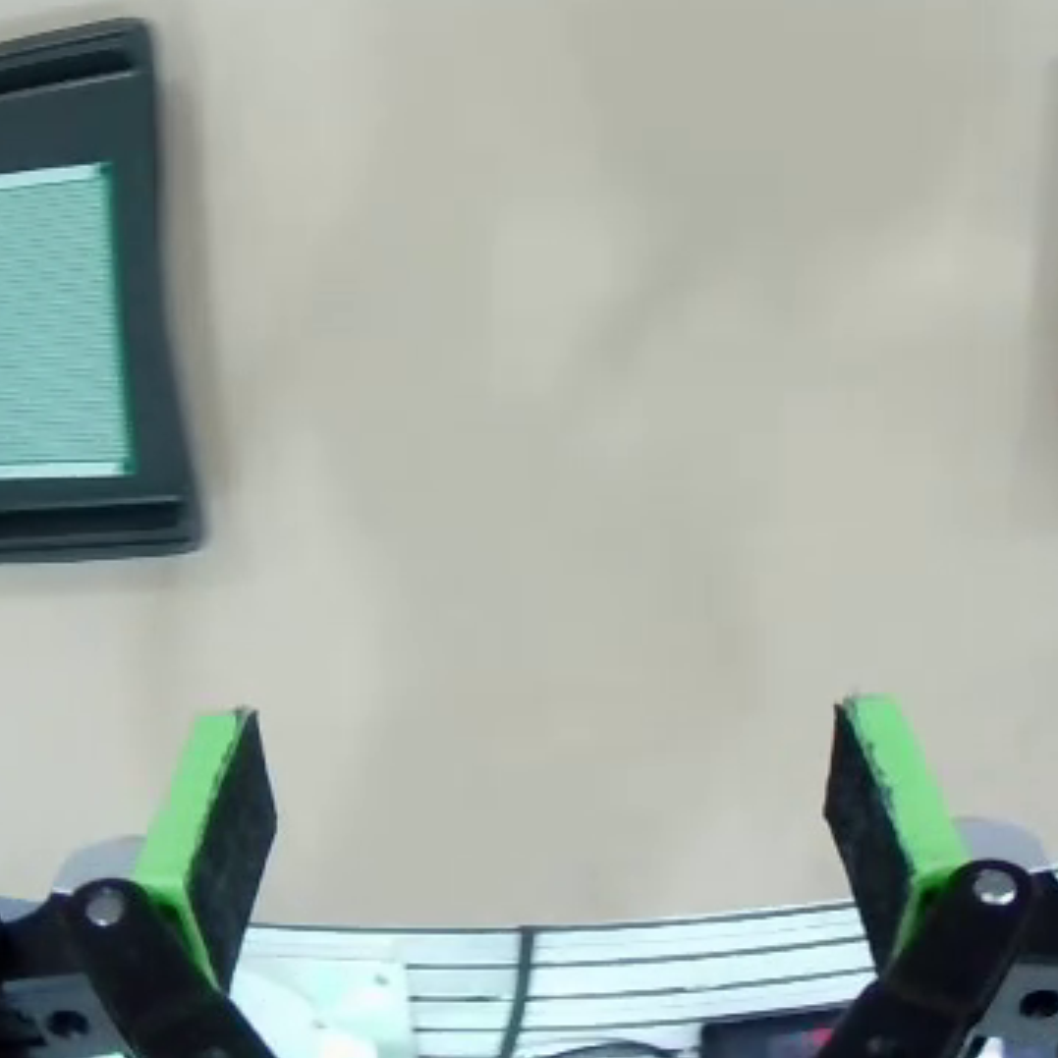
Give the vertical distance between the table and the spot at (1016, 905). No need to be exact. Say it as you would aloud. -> thirty-one centimetres
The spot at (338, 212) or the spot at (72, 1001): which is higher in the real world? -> the spot at (72, 1001)
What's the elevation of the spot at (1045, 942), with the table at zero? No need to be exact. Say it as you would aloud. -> thirty-one centimetres
